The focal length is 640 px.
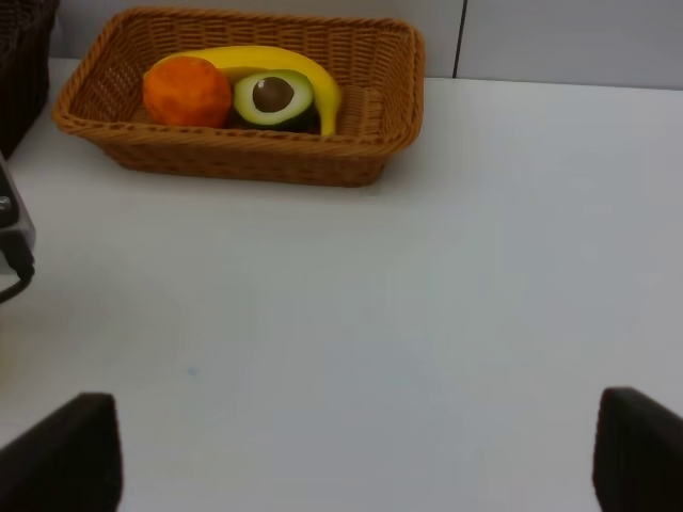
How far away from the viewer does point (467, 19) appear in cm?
63.6

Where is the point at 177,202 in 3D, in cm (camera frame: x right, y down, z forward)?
(-13.8, -5.0, 55.1)

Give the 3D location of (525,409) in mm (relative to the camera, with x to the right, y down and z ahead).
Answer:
(120, 95, 416)

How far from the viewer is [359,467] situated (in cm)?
38.9

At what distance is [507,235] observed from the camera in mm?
524

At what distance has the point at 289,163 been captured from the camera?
52.9cm

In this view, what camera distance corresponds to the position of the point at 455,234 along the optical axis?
524 mm

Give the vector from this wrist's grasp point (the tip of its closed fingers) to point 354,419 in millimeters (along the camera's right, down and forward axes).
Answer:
(5, 71, 291)

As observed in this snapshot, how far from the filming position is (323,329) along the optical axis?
459mm

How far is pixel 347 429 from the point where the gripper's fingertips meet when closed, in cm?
29.6

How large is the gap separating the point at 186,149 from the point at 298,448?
25.9 centimetres

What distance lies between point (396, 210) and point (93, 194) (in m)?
0.261

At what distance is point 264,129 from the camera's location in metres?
0.554

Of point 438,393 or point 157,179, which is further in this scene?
point 157,179

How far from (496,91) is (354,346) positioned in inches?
13.91

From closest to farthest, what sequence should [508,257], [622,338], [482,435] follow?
[482,435]
[622,338]
[508,257]

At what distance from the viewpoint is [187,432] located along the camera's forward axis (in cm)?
40.5

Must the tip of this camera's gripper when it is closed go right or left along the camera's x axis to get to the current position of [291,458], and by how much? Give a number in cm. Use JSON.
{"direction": "left", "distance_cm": 3.4}

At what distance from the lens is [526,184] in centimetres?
56.8

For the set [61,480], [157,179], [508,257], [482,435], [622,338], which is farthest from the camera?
[157,179]

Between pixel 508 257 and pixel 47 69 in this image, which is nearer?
pixel 508 257

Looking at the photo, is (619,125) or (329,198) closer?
(329,198)

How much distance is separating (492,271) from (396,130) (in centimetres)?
15.4

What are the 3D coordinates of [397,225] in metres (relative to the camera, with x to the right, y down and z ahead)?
(0.048, -0.029, 0.532)

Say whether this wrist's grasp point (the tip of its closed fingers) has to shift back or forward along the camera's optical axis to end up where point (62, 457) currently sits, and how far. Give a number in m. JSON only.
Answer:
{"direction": "back", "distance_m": 0.025}

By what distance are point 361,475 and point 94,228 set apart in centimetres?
29.9

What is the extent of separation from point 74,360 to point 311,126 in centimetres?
28.3
